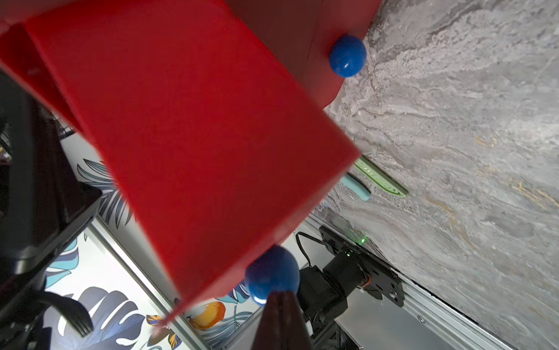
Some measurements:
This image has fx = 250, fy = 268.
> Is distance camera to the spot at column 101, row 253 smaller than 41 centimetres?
No.
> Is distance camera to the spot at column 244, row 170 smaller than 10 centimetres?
Yes.
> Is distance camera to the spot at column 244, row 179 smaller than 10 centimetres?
Yes.
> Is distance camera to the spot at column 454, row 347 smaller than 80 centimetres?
Yes.
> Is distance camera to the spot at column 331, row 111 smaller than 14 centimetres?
No.
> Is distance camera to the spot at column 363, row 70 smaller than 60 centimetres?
Yes.
